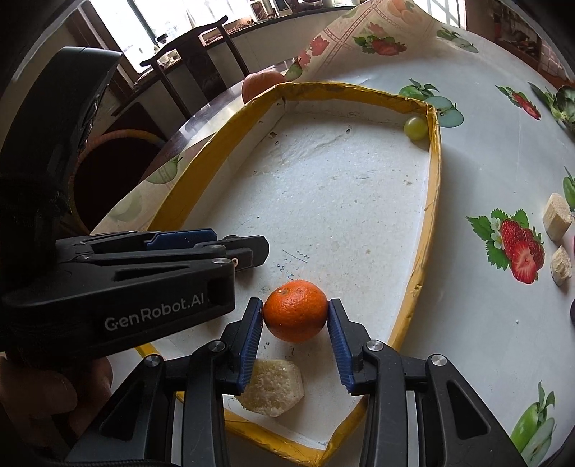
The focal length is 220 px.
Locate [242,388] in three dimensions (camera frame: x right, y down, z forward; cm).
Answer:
(-1.7, 4.7, 6.2)

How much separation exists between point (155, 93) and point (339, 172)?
110.3 centimetres

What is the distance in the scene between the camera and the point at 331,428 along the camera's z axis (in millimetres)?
98

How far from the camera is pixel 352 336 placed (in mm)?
83

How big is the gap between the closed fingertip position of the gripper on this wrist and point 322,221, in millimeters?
70

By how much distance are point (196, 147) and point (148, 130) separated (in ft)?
3.232

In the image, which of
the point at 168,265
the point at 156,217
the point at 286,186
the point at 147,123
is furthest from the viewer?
the point at 147,123

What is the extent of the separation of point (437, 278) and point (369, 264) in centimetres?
5.0

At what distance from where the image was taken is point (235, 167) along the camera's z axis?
214mm

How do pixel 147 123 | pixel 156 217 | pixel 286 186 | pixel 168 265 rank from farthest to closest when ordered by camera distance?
pixel 147 123 > pixel 286 186 > pixel 156 217 > pixel 168 265

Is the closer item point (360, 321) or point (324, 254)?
point (360, 321)

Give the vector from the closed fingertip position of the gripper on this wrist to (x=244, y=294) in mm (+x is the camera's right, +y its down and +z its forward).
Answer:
(-36, -3, 26)

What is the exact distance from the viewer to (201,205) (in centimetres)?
19.3

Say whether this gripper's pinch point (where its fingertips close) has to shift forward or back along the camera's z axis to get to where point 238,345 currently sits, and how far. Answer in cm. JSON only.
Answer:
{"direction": "back", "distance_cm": 5.3}

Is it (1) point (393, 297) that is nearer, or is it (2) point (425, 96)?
(1) point (393, 297)

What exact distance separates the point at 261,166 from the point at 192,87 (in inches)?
39.50

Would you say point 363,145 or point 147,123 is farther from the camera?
point 147,123

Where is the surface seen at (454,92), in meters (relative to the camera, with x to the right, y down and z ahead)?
(0.213, -0.205, 0.179)

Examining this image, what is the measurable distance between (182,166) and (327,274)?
22.1 centimetres

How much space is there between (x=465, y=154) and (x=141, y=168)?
51.70 inches

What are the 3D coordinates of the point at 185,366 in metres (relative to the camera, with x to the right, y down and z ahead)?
(-0.039, 0.043, 0.065)

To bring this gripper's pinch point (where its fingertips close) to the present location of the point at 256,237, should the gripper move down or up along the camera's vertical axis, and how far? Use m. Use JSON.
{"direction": "up", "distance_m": 0.042}

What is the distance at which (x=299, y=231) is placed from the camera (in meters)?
0.167

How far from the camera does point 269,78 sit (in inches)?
8.91

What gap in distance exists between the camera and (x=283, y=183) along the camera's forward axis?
0.195 metres

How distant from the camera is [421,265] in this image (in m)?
0.097

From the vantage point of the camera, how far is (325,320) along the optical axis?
0.110m
